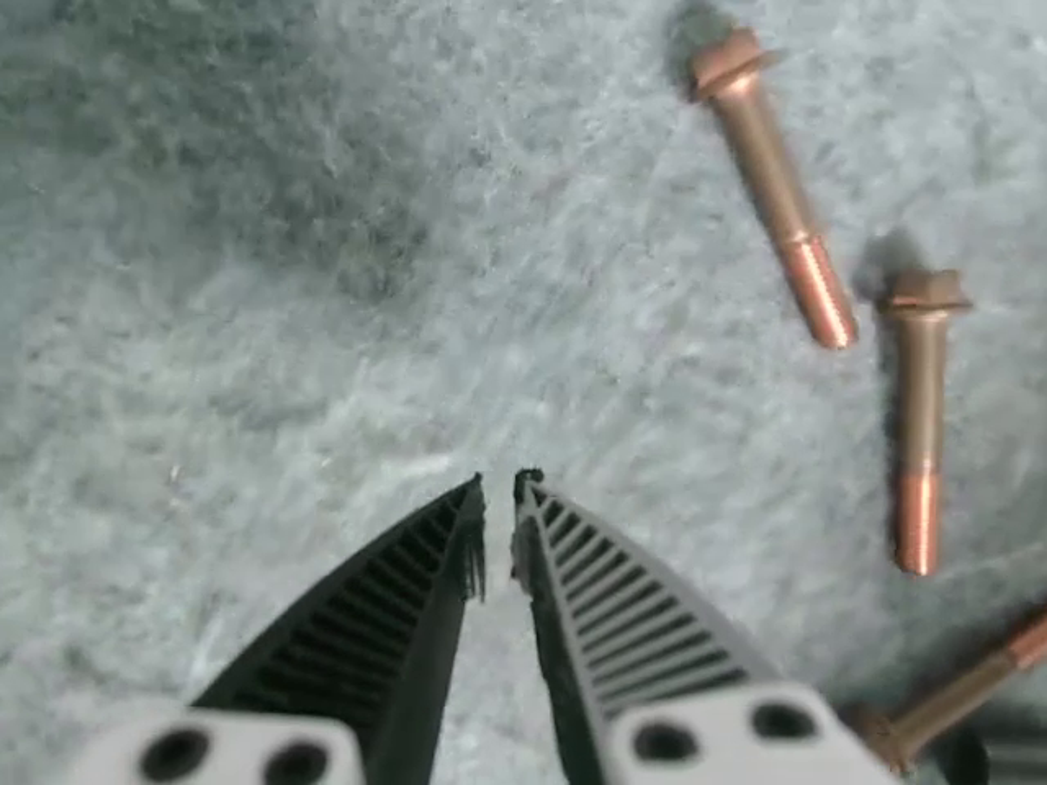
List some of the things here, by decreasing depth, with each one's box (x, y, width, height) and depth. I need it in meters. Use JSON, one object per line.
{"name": "copper bolt", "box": [854, 613, 193, 161], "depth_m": 0.180}
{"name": "copper bolt", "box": [885, 270, 87, 306], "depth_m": 0.170}
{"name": "copper bolt", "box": [692, 28, 165, 322], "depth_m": 0.158}

